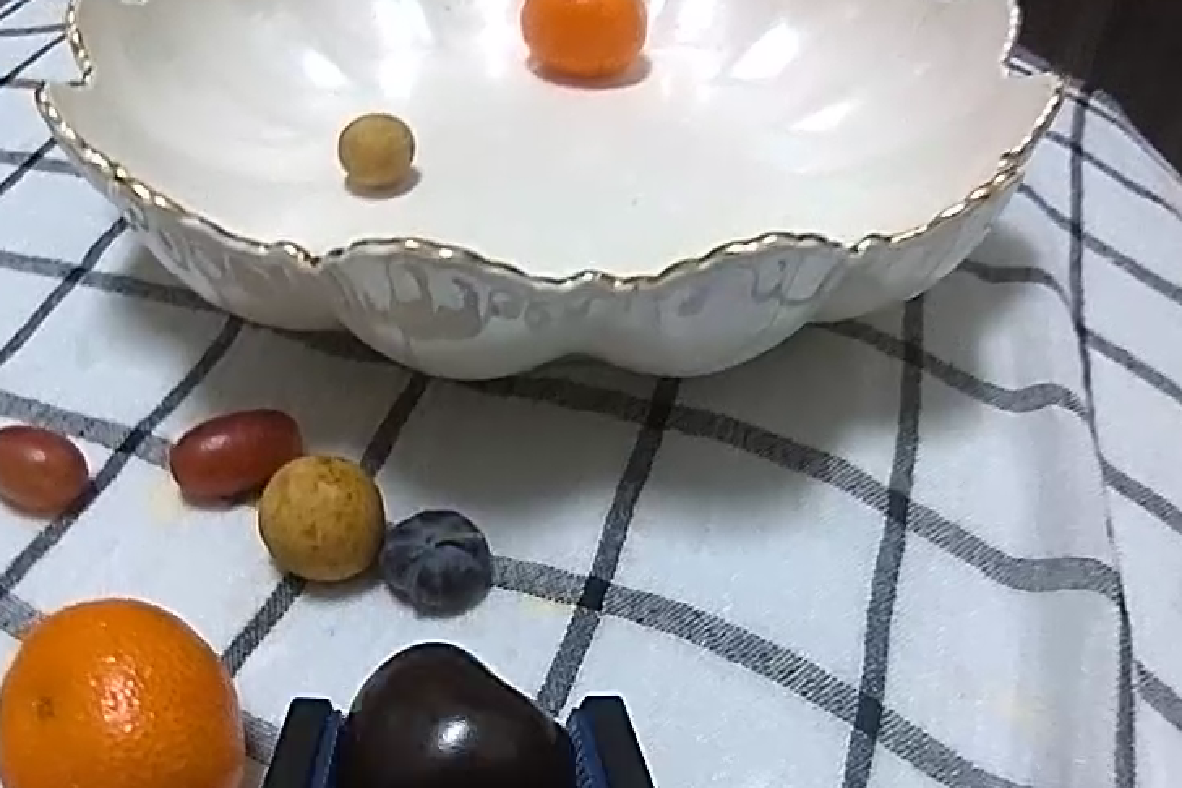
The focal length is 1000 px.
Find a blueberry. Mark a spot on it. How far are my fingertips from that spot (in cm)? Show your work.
Where the fingertips would meet: pixel (462, 734), depth: about 12.9 cm
Blueberry: pixel (436, 558), depth: about 19.6 cm
Ahead = object depth - fingertip depth = 19.6 - 12.9 = 6.7 cm
Right of the fingertips: about -0.4 cm
Down from the fingertips: about -1.7 cm
Straight-line distance = sqrt(ahead^2 + right^2 + down^2) = sqrt(6.7^2 + (-0.4)^2 + (-1.7)^2) = 6.9 cm
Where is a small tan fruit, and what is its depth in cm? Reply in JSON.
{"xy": [376, 148], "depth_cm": 28.1}
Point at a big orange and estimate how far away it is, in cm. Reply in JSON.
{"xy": [120, 732], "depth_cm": 14.5}
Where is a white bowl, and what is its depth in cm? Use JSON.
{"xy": [766, 315], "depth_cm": 18.2}
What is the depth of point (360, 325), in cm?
20.1
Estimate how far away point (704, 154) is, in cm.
30.2
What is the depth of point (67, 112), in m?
0.225
